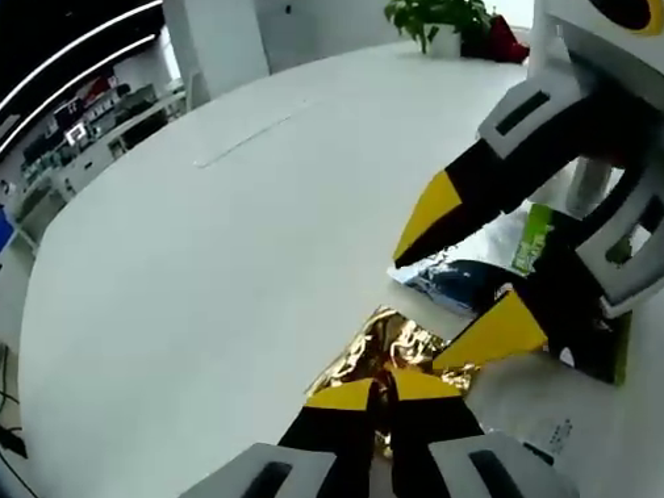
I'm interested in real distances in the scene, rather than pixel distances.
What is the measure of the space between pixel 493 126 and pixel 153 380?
236mm

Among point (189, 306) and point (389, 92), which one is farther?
point (389, 92)

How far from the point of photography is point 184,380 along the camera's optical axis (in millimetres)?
140

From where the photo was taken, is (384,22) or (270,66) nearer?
(384,22)

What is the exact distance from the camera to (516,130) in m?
0.08

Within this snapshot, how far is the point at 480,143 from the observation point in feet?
0.33

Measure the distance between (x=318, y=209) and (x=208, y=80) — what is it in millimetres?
2716

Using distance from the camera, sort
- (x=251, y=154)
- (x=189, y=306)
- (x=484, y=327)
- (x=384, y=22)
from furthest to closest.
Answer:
(x=384, y=22) → (x=251, y=154) → (x=189, y=306) → (x=484, y=327)

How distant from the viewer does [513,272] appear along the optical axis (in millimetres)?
138

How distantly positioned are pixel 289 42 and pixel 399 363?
3.58 meters

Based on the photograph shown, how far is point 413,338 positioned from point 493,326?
0.196ft

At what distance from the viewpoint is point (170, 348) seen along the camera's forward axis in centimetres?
15.8

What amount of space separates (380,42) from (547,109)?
111.14 inches

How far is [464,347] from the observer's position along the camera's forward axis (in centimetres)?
8.4

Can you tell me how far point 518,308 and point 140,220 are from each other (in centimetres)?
38.7

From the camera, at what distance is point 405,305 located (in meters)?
0.15

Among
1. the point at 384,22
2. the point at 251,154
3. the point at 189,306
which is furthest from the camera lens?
the point at 384,22

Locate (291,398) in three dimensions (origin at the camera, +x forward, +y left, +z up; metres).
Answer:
(0.124, 0.022, -0.074)

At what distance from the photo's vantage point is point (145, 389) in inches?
5.40

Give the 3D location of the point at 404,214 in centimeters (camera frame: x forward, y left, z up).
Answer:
(19.9, -5.3, 2.5)

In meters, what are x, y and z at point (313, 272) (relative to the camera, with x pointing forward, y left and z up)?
(0.179, 0.012, -0.015)

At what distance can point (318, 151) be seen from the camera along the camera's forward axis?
30.2cm

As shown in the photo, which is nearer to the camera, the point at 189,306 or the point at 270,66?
the point at 189,306
